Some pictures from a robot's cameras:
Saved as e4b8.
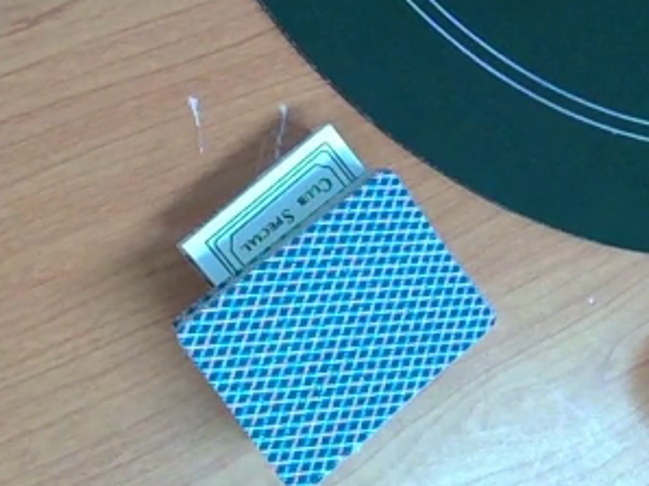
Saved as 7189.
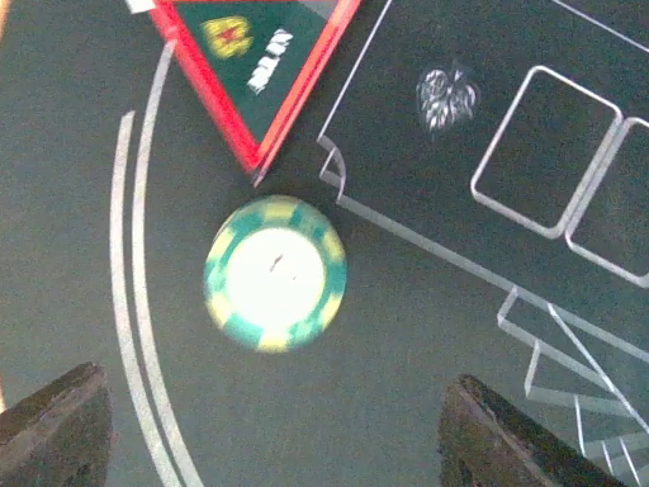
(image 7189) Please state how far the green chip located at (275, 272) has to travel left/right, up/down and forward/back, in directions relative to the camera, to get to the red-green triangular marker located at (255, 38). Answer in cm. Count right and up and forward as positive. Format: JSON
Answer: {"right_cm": -0.6, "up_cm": 7.0, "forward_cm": 1.0}
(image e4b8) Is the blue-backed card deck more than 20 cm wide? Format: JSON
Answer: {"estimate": false}
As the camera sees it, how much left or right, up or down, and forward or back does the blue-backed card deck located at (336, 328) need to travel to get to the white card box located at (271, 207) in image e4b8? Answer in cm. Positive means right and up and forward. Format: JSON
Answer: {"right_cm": -2.0, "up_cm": 3.5, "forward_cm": 1.8}
